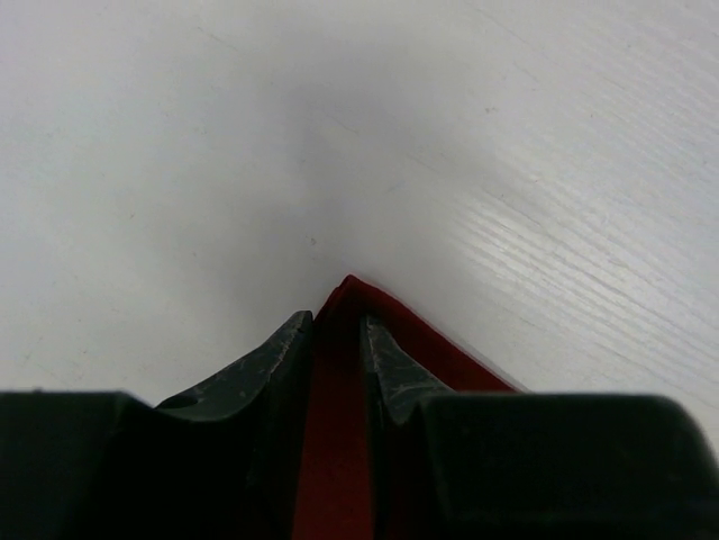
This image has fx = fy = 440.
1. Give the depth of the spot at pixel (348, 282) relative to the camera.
The camera is 15.1 centimetres from the spot at pixel (348, 282).
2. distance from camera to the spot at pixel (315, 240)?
I'd say 15.1 centimetres.
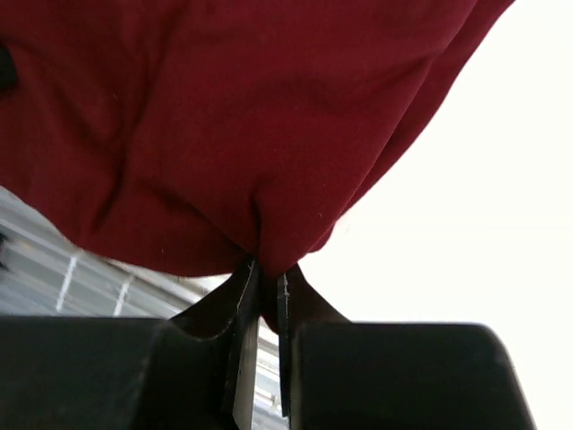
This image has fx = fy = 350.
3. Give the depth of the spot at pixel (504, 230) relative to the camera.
The camera is 24.7 centimetres from the spot at pixel (504, 230).
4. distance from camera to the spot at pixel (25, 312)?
I'd say 32.0 centimetres.
